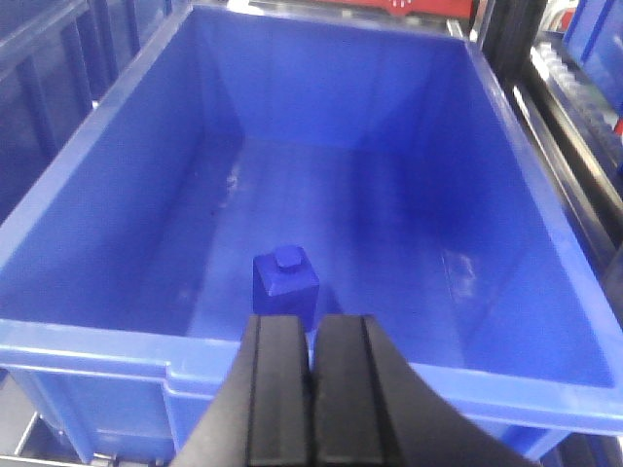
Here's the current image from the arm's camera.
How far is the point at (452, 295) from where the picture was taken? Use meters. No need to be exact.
about 0.47 meters
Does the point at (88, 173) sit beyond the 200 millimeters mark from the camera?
yes
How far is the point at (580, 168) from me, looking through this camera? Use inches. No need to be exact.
about 24 inches
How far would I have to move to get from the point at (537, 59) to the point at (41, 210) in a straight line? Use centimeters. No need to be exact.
about 97 centimeters
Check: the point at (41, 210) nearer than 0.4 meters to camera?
yes
